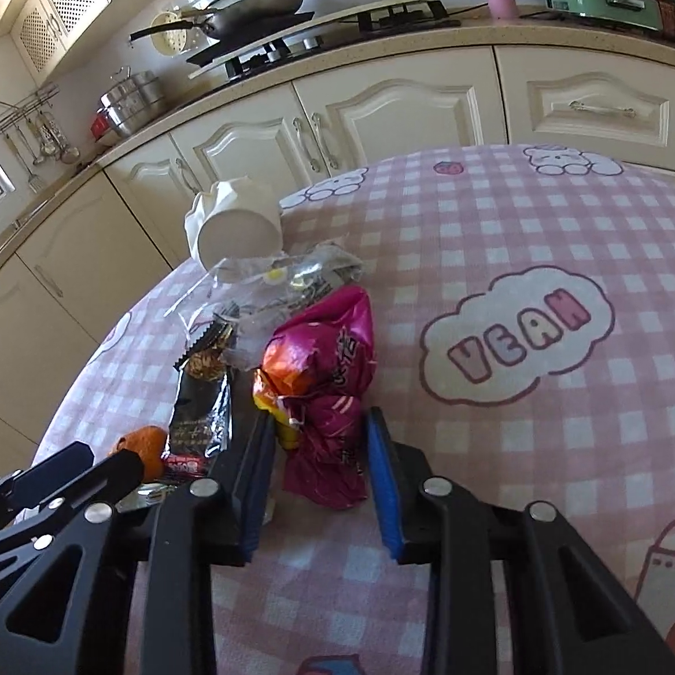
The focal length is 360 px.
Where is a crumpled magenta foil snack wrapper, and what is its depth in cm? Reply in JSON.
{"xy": [331, 401], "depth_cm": 11.7}
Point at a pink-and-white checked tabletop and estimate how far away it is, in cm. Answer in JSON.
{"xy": [574, 221], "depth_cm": 15.7}
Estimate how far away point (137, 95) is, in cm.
107.9
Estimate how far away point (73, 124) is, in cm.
124.4
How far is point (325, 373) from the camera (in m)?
0.117
